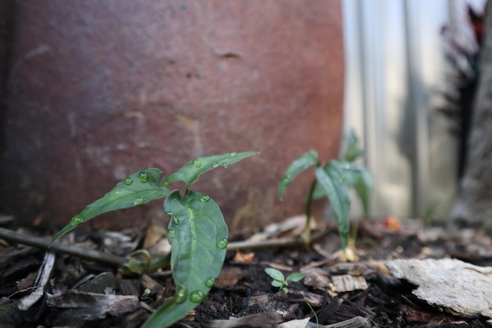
Find the depth of the wood bark piece at (93, 304).
32 cm.

Quick one: depth of the plant stem at (308, 214)?
43 cm.

between the green leaf at (122, 197) and the surface at (222, 23) which is further from camera
The surface at (222, 23).

Please estimate how far the wood bark piece at (93, 304) lies from the green leaf at (122, 197).
5 cm.

Estimate the camera's range to the surface at (221, 123).
46 cm.

